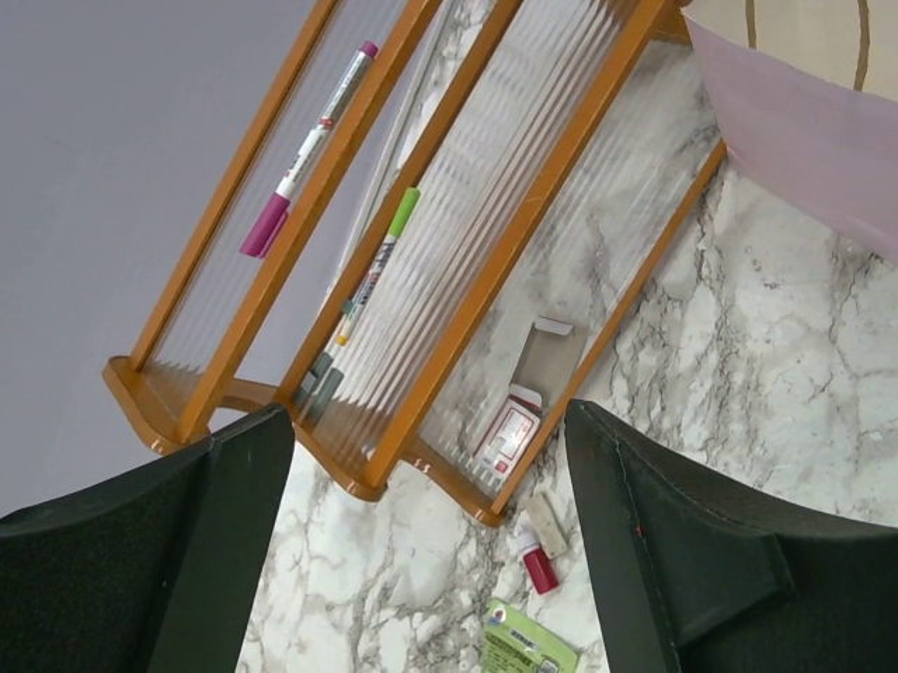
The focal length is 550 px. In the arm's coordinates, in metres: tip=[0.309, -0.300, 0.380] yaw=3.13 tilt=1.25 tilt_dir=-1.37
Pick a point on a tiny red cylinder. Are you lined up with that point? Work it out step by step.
Tiny red cylinder: at (533, 565)
Where the gripper would land if lowered straight down: (683, 484)
Error right in the picture ≈ -0.126 m
Error up in the picture ≈ -0.063 m
Picture right, in the arm's axes = (cos(yaw), sin(yaw)) = (cos(3.13), sin(3.13)) = (-1.000, 0.012)
Picture up, in the arm's axes = (-sin(yaw), cos(yaw)) = (-0.012, -1.000)
Move = error right * picture right + error up * picture up = -0.126 * (-1.000, 0.012) + (-0.063) * (-0.012, -1.000) = (0.127, 0.061) m
Goal = tip + move = (0.309, -0.300) + (0.127, 0.061) = (0.436, -0.239) m
Distance to move = sqrt(0.127^2 + 0.061^2) = 0.141 m
Lined up (within 0.02 m)? 0.141 >= 0.02, so no
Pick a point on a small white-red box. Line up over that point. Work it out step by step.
Small white-red box: at (508, 432)
Where the gripper would land if lowered straight down: (683, 484)
Error right in the picture ≈ -0.142 m
Error up in the picture ≈ 0.051 m
Picture right, in the arm's axes = (cos(yaw), sin(yaw)) = (cos(3.13), sin(3.13)) = (-1.000, 0.012)
Picture up, in the arm's axes = (-sin(yaw), cos(yaw)) = (-0.012, -1.000)
Move = error right * picture right + error up * picture up = -0.142 * (-1.000, 0.012) + 0.051 * (-0.012, -1.000) = (0.141, -0.053) m
Goal = tip + move = (0.309, -0.300) + (0.141, -0.053) = (0.450, -0.353) m
Distance to move = sqrt(0.141^2 + (-0.053)^2) = 0.151 m
Lined up already (within 0.02 m)? 0.151 >= 0.02, so no
